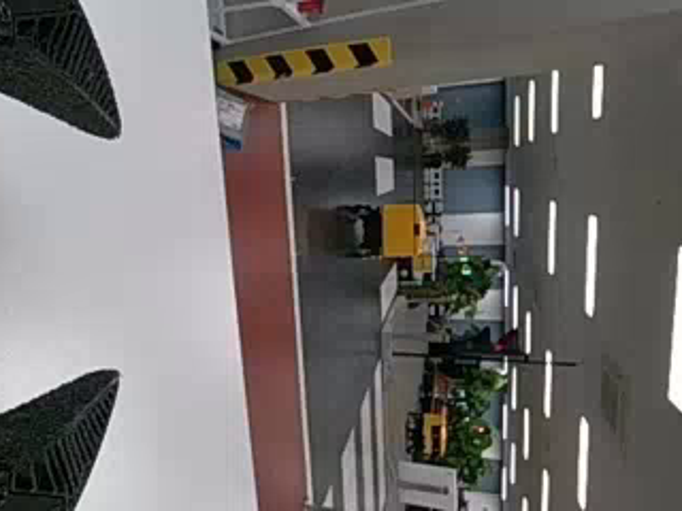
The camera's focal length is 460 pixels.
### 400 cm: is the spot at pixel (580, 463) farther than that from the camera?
Yes

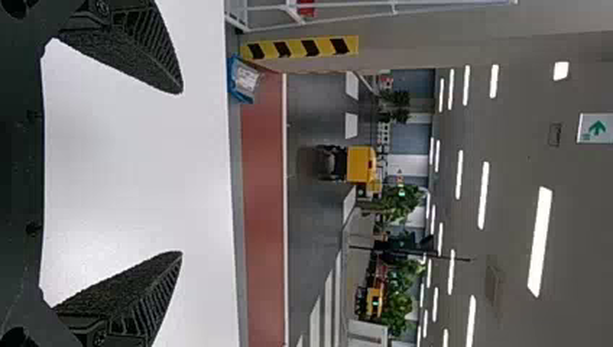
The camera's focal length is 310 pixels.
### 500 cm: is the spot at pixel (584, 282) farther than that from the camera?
No

